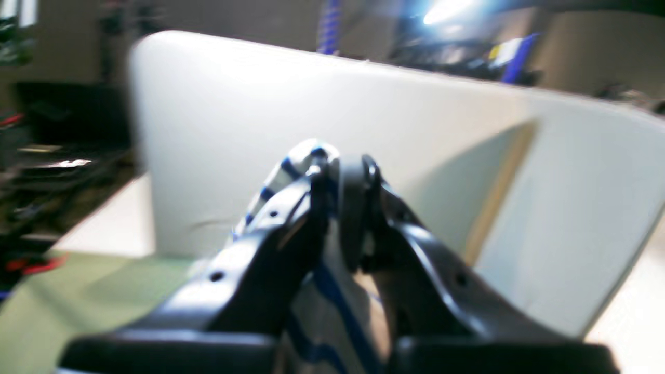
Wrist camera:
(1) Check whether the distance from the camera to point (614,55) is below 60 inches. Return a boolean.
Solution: False
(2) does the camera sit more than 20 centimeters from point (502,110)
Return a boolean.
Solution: True
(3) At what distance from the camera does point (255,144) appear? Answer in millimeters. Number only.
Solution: 549
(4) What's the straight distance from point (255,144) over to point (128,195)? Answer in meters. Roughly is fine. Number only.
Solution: 0.57
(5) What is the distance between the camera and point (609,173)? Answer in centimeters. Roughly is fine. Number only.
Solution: 47
